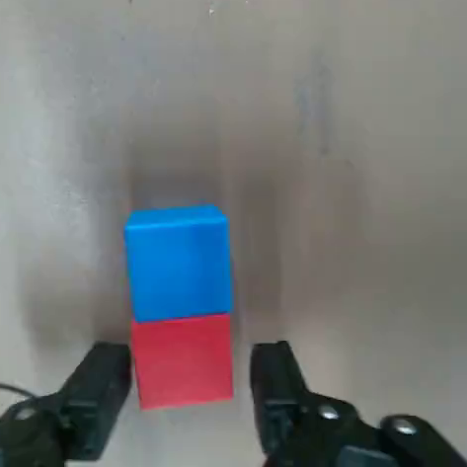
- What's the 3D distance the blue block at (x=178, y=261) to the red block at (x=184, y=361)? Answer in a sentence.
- The straight-line distance between the blue block at (x=178, y=261) and the red block at (x=184, y=361) is 3.8 cm.
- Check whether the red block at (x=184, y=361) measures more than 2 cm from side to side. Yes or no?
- Yes
